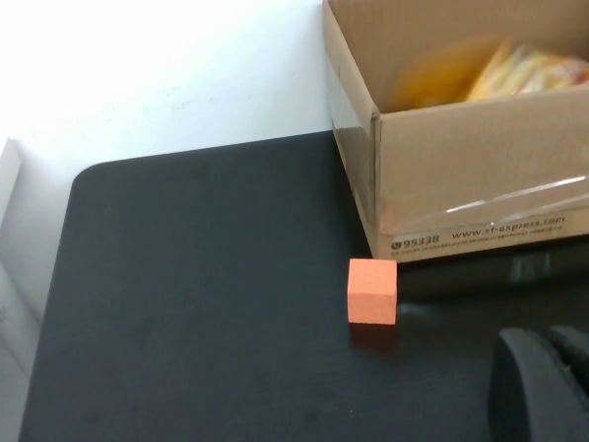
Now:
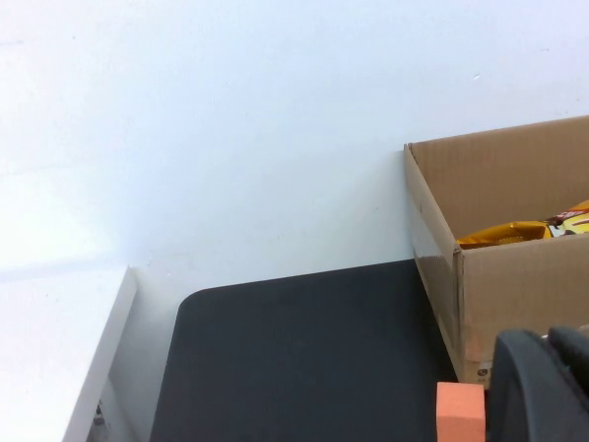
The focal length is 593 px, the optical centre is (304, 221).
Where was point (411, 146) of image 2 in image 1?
[330, 0]
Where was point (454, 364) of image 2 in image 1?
[368, 238]
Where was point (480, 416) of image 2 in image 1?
[392, 292]
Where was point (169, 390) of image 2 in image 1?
[62, 271]
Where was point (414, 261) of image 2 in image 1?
[332, 134]
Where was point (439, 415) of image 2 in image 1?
[350, 292]
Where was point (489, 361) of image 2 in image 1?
[402, 234]
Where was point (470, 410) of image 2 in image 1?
[382, 287]
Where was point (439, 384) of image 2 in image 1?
[352, 261]
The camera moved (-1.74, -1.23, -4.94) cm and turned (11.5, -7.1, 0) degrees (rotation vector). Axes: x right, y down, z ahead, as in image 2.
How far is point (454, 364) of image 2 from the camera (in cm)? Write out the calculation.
Same point in image 1: (368, 238)
Lens distortion: small
With the camera's turn undone = (368, 238) rotated by (-11.5, 7.1, 0) degrees = (447, 361)
Parallax in x = 447 - 454 = -7 px, too small to triangulate
Depth by eye: about 54.7 cm
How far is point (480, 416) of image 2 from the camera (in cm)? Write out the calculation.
Same point in image 1: (392, 292)
Lens distortion: small
With the camera's turn undone = (392, 292) rotated by (-11.5, 7.1, 0) degrees = (475, 421)
Parallax in x = 475 - 480 = -5 px, too small to triangulate
Depth by eye: about 46.3 cm
